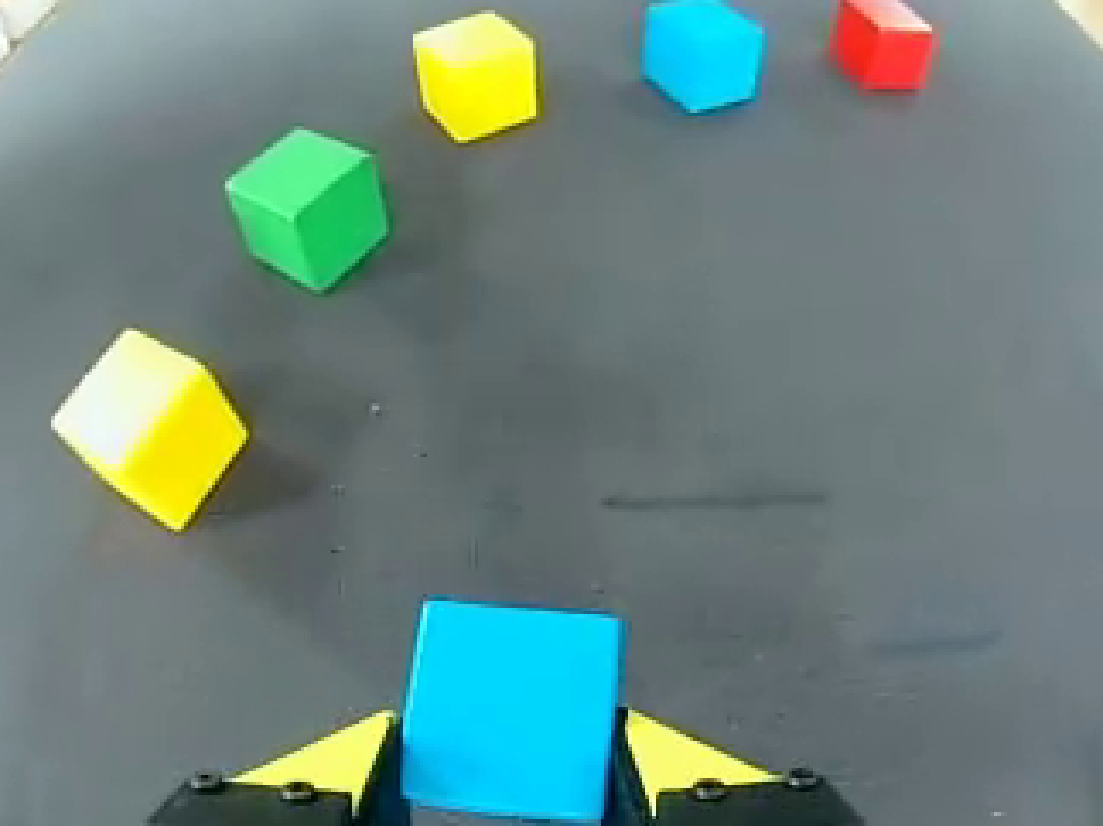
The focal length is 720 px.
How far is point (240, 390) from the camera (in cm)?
17.7
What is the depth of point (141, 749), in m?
0.132
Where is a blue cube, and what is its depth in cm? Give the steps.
Location: (513, 708)
Endpoints: (404, 700), (611, 722)
Apparent size = sqrt((611 - 404)^2 + (722 - 700)^2) = 208 px
Actual size: about 3.0 cm
Depth = focal length * actual size / apparent size = 720 * 3.0 / 208 = 10.4 cm
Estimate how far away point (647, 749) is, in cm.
9.0
